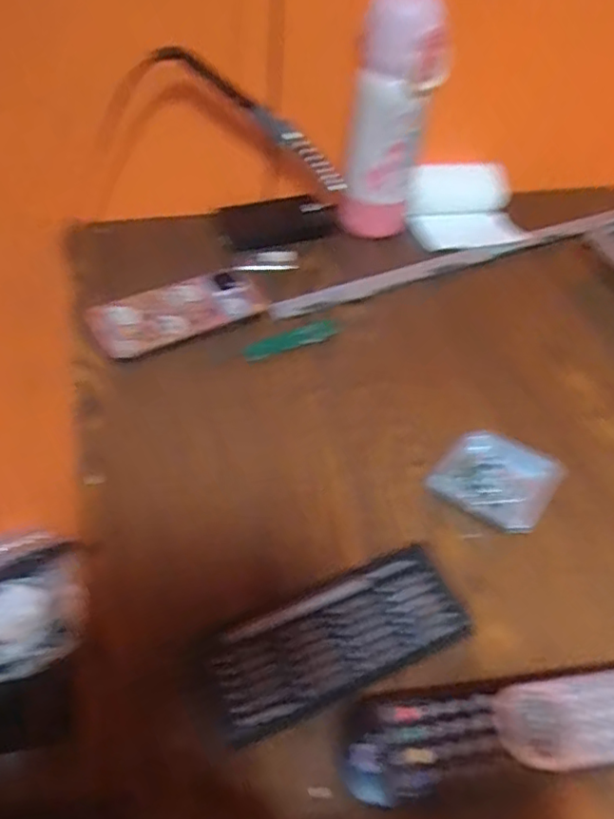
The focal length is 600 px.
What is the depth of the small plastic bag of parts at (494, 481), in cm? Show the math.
Edges: (445, 454), (548, 505)
Actual size ≈ 8.3 cm
Size in the image = √((548 − 445)² + (505 − 454)²) = 115 px
Depth = focal length × actual size / size in the image = 600 × 8.3 / 115 = 43.3 cm
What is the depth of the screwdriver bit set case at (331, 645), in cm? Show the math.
Edges: (201, 704), (452, 592)
Actual size ≈ 15.8 cm
Size in the image = √((452 − 201)² + (704 − 592)²) = 275 px
Depth = focal length × actual size / size in the image = 600 × 15.8 / 275 = 34.5 cm
